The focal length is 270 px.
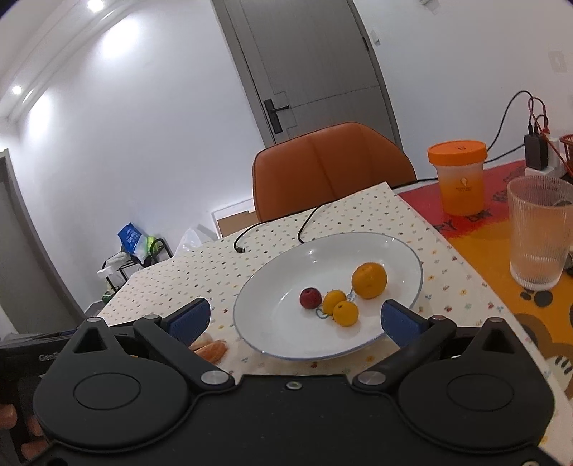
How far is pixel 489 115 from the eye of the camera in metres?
0.689

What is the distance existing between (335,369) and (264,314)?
113mm

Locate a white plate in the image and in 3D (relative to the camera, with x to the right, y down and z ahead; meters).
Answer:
(272, 333), at (-0.023, 0.103, 0.270)

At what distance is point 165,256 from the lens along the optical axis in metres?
1.942

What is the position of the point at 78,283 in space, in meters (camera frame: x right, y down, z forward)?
(-2.294, 0.492, 2.138)

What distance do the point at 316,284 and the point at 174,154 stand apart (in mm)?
1738

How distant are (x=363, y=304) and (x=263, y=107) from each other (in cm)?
160.8

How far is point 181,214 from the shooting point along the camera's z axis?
73.80 inches

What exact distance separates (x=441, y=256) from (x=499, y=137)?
0.757 metres

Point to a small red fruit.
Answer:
(311, 298)

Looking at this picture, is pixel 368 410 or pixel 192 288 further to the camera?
pixel 192 288

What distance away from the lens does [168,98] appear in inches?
60.18

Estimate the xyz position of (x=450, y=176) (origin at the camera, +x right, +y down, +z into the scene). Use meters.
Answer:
(0.237, -0.092, 0.350)

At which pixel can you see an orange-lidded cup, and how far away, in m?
(460, 177), 0.339 m

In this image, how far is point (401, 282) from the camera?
26.1cm

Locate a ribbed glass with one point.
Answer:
(539, 237)

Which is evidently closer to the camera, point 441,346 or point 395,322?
point 441,346

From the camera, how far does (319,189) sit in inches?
29.14

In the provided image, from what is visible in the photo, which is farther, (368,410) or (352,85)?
(352,85)

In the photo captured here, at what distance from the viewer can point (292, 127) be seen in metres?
1.634

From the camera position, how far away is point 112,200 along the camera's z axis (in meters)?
1.805
